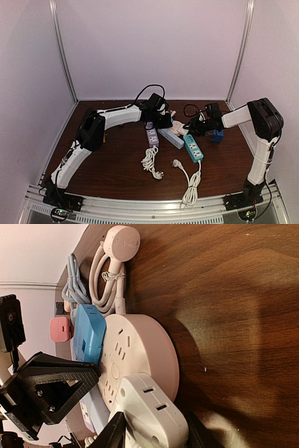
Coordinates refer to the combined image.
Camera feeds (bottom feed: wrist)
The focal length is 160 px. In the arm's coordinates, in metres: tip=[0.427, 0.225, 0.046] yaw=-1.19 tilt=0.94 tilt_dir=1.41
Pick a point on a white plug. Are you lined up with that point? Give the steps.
White plug: pixel (149, 413)
Where the gripper would land if it went straight down: (154, 419)
Gap right in the picture ~ 0.014 m (measured in the arm's xy plane; from this camera angle, the point appears left of the landing spot)
Gap up in the picture ~ 0.015 m
Picture right, in the arm's axes = (cos(yaw), sin(yaw)) = (cos(-1.19), sin(-1.19)) = (0.372, -0.928)
Picture up, in the arm's axes = (-sin(yaw), cos(yaw)) = (0.928, 0.372)
Move = gap right * picture right + gap up * picture up = 0.014 * (0.372, -0.928) + 0.015 * (0.928, 0.372) = (0.019, -0.007) m
Target = tip + move = (0.427, 0.225) + (0.019, -0.007) = (0.446, 0.218) m
Length of the move = sqrt(0.019**2 + (-0.007)**2) = 0.02025 m
Lined up (within 0.02 m)? 0.02025 >= 0.02, so no
